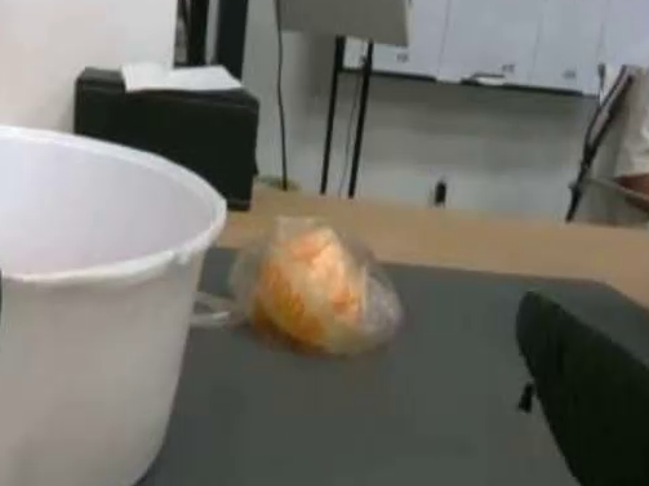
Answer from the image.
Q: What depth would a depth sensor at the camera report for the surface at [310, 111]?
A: approximately 298.8 cm
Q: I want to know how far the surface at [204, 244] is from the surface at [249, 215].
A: approximately 45.5 cm
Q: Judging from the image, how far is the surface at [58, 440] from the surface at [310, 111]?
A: approximately 282.1 cm
